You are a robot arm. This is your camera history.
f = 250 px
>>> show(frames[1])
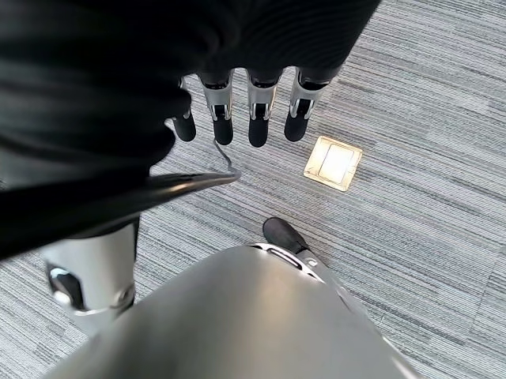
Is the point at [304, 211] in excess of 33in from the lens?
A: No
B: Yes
A
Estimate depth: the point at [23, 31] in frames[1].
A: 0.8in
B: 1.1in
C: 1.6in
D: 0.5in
C
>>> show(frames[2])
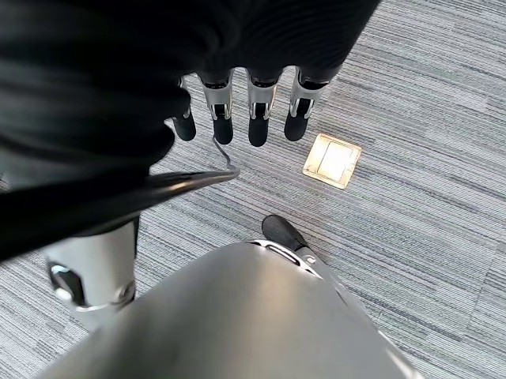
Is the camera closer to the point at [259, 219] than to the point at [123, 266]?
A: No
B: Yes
A
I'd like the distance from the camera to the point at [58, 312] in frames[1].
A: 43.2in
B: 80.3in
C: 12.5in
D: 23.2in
D
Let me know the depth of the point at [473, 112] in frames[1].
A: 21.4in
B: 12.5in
A
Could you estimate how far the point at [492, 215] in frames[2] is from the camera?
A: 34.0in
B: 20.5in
B
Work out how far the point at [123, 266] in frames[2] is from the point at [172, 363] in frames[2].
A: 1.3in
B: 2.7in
A
